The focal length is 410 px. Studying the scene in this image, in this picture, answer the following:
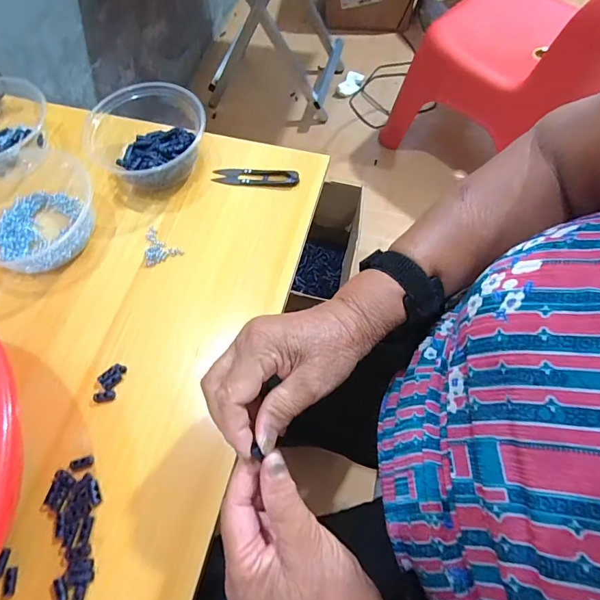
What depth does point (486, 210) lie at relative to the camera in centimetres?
30.2

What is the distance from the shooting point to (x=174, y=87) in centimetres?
45.6

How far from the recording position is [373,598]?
252 mm

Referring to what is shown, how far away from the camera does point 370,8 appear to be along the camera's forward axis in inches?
49.58

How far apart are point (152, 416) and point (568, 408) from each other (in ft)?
1.079

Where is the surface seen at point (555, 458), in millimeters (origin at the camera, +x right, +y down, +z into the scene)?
(113, 69, 192)

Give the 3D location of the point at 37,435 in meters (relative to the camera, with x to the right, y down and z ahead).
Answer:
(-0.237, 0.120, 0.365)

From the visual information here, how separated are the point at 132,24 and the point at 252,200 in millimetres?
875

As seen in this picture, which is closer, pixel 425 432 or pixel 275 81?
pixel 425 432

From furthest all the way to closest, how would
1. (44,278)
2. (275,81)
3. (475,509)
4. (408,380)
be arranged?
(275,81) > (44,278) > (408,380) > (475,509)

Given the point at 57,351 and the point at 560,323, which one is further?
the point at 57,351

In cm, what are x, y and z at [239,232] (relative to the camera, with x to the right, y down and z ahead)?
(-7.0, -7.9, 46.0)

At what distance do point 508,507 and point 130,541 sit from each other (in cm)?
28.5

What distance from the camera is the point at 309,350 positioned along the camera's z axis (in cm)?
27.9

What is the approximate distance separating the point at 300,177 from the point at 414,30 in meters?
1.193

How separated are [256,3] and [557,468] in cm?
106.0

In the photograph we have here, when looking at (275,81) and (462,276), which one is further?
(275,81)

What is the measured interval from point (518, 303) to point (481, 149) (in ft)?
3.422

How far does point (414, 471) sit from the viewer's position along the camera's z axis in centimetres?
29.4

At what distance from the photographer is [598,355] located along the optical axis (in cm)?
18.5

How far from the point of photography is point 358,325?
0.296 m

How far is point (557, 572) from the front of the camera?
18.6 centimetres

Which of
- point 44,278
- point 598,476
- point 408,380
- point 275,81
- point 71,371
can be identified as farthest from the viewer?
point 275,81
